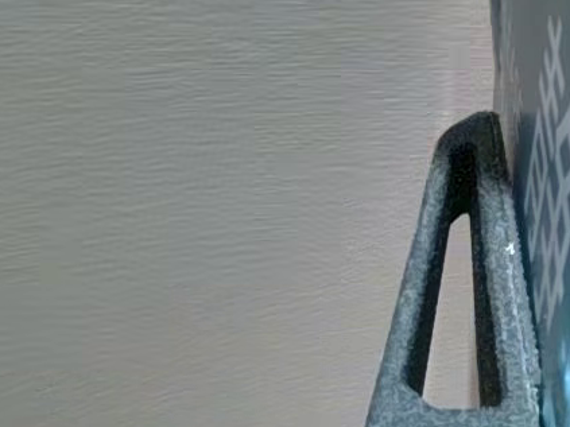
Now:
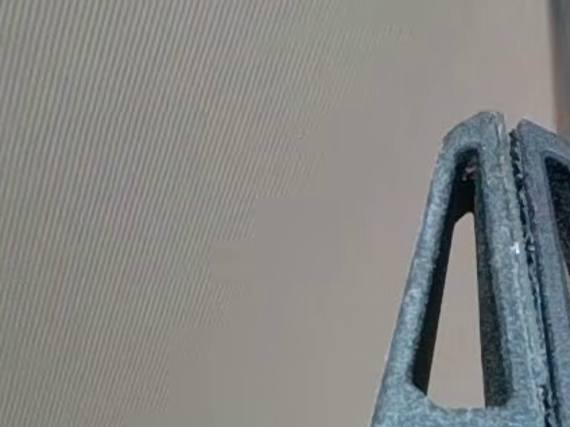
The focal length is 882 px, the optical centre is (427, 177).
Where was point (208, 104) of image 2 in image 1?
[332, 133]
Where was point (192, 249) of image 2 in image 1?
[301, 316]
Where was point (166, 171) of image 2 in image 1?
[275, 224]
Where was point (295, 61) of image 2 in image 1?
[442, 69]
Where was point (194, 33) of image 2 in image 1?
[320, 40]
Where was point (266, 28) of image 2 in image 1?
[409, 29]
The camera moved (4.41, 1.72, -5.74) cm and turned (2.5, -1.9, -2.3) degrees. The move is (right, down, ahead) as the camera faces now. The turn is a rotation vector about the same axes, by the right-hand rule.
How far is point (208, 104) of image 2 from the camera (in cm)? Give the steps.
Match in image 1: (332, 133)
Lens distortion: small
Corrected for the turn = (332, 133) rotated by (-2.5, 1.9, 2.3) degrees = (363, 168)
Shift in x = 363 - 208 = 155 px
Pixels from centre = 363 - 427 = -64 px
Depth = (focal length * move right - pixels from centre * move ahead) / shift = (882 * 4.41 - (-64) * (-5.74)) / 155 = (3889.62 - 367.36) / 155 = 3522.26 / 155 = 22.7 cm
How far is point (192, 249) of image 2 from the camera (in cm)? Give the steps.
Match in image 1: (301, 316)
Lens distortion: small
Corrected for the turn = (301, 316) rotated by (-2.5, 1.9, 2.3) degrees = (324, 350)
Shift in x = 324 - 192 = 132 px
Pixels from centre = 324 - 427 = -103 px
Depth = (focal length * move right - pixels from centre * move ahead) / shift = (882 * 4.41 - (-103) * (-5.74)) / 132 = (3889.62 - 591.22) / 132 = 3298.4 / 132 = 25.0 cm
